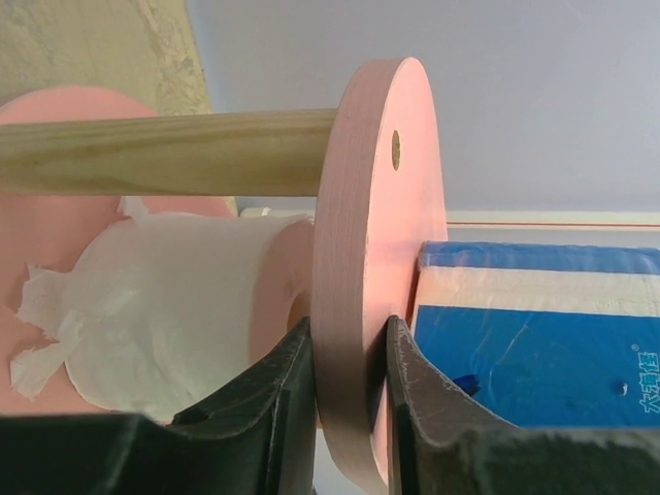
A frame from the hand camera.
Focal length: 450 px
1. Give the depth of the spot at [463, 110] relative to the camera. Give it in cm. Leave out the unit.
57.0
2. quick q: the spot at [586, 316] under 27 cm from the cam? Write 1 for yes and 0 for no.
1
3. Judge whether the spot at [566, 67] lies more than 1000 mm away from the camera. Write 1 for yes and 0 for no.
0
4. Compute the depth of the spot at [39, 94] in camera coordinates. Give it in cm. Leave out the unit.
21.8
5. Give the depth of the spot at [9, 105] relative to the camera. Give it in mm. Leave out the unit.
208
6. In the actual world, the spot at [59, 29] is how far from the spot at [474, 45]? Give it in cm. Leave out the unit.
44.1
